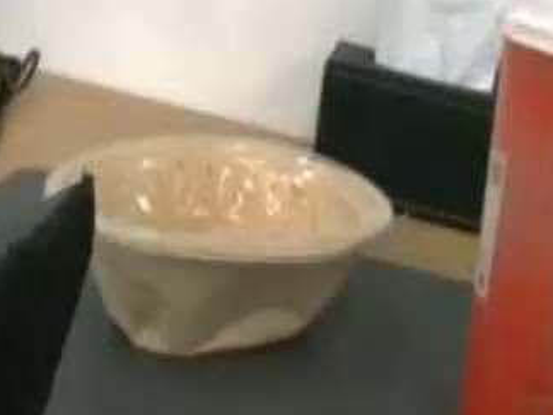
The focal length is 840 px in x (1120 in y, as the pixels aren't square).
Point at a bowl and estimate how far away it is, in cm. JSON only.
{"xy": [186, 274], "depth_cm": 44.1}
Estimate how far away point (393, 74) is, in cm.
78.5
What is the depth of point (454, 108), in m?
0.764
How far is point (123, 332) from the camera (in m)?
0.484
